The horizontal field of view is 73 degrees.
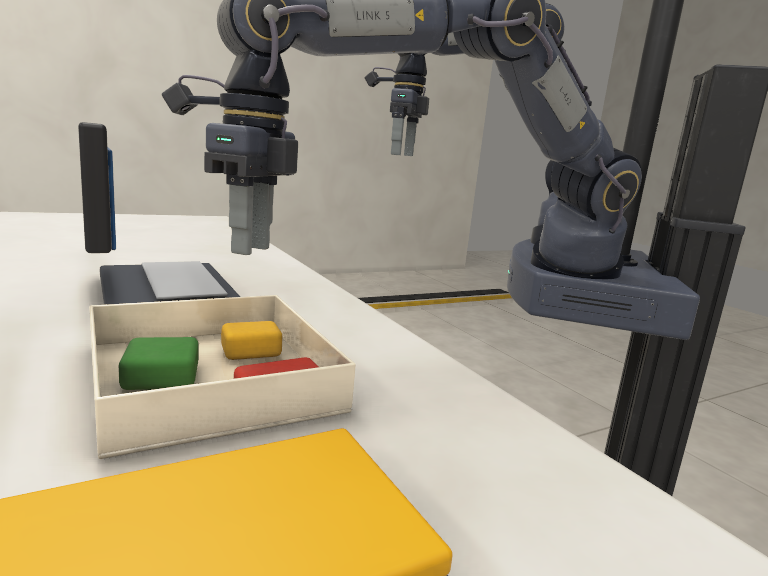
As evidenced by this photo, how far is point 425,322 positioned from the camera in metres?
3.344

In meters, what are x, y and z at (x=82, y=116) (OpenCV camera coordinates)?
(-1.887, -1.073, 3.234)

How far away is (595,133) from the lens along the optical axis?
761 mm

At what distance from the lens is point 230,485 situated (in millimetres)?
314

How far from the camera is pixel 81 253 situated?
106.8cm

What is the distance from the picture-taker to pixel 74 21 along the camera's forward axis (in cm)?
308.9

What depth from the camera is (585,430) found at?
7.056 feet

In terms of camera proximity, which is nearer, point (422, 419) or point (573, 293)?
point (422, 419)

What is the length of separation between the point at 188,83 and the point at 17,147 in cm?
110.0

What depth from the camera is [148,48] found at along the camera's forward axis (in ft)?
10.858

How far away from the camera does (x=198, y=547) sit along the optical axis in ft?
0.870

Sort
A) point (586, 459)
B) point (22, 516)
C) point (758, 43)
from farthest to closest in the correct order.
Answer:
point (758, 43) → point (586, 459) → point (22, 516)

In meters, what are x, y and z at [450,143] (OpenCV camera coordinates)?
(0.596, -1.295, 4.630)

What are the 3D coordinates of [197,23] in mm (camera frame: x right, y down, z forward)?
(-1230, -1744, 3407)

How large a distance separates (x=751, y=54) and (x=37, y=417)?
341.28 inches

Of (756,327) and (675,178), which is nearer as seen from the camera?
(675,178)

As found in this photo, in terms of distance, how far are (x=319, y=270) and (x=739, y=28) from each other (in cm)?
667.5

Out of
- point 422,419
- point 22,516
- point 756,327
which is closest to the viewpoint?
point 22,516

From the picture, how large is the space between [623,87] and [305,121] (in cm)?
655.7

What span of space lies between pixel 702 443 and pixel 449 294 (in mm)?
2161

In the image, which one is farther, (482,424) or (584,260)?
(584,260)

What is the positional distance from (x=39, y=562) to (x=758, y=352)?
4.093 metres

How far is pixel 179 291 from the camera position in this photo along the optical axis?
76.9 cm
